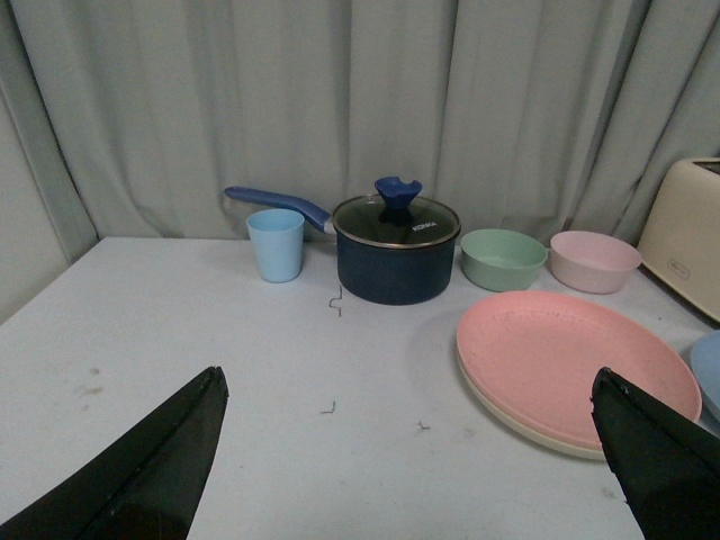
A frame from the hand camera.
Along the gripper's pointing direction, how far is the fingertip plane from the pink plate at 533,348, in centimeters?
31.2 centimeters
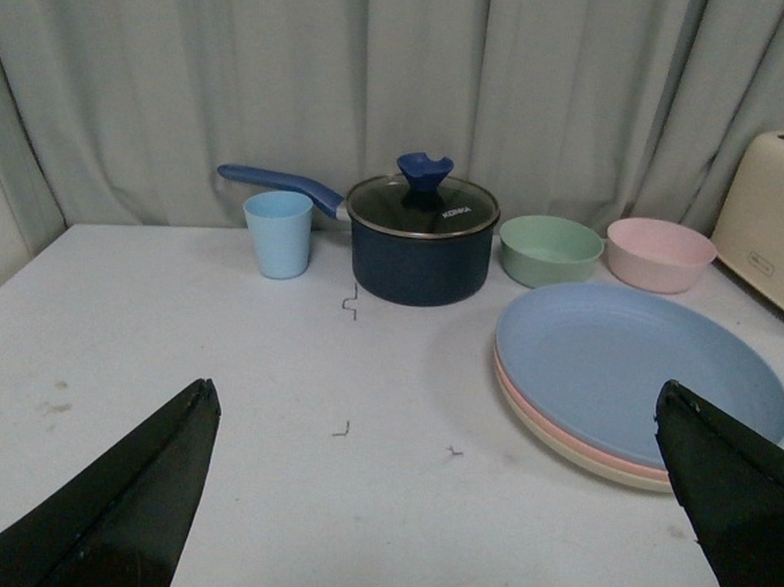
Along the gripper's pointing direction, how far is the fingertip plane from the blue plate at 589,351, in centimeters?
31.9 centimeters
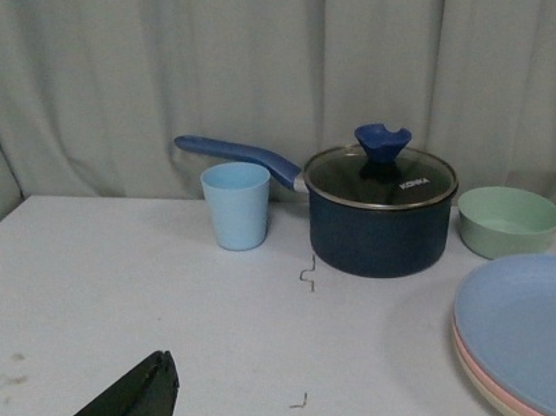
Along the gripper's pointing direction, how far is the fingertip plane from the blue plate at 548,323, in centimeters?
31.8 centimeters
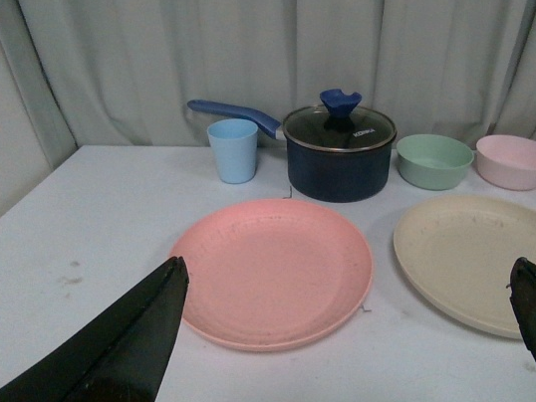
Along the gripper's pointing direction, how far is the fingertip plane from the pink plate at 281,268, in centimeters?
26.8 centimeters
